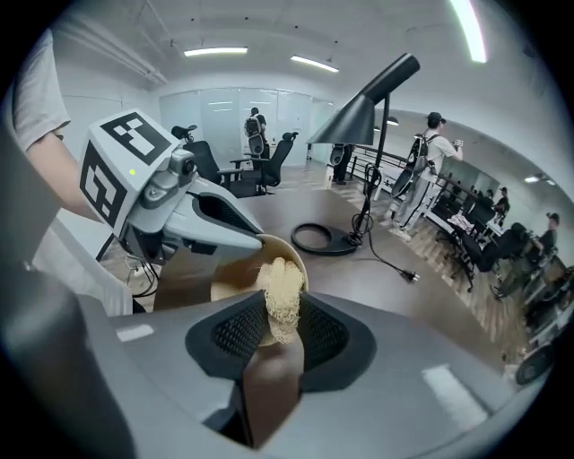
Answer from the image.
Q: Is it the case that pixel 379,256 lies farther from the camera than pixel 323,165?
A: No.
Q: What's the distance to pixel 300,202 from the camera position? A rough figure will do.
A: Around 24in.
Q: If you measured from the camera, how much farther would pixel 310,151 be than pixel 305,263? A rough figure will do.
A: Around 174in.
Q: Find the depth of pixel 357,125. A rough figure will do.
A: Around 8in.
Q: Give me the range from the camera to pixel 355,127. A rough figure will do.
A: Around 8in.
